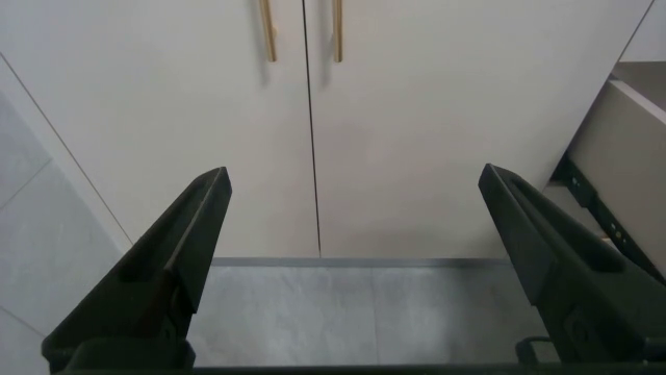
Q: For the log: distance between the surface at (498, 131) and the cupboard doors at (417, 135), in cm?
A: 11.7 centimetres
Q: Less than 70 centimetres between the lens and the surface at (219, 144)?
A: Yes
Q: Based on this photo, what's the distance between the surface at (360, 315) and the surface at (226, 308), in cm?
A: 29.0 centimetres
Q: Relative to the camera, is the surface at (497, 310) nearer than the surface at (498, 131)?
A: No
